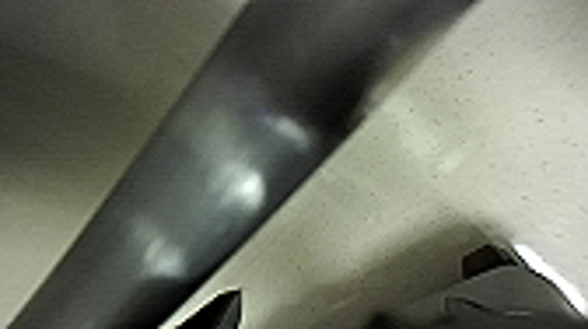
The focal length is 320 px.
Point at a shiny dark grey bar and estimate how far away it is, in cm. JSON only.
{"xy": [260, 117], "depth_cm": 9.6}
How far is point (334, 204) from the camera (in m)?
0.718
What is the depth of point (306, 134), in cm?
9.9
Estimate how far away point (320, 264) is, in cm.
72.6
